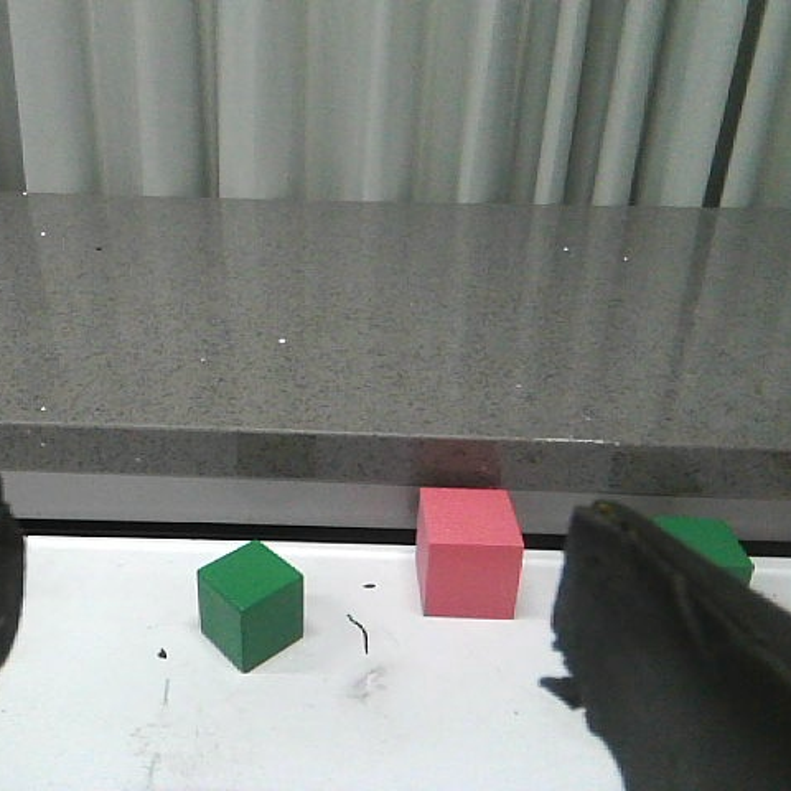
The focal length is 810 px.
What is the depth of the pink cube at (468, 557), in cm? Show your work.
Physical span ≈ 8.2 cm
Opposite edges: (466, 617), (472, 490)
Span in the image = sqrt((472 - 466)^2 + (617 - 490)^2) = 127 px
Distance from the camera = focal length * physical span / span in the image = 810 * 8.2 / 127 = 52.3 cm
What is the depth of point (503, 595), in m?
0.521
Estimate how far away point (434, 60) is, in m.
1.084
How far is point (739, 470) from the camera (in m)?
0.557
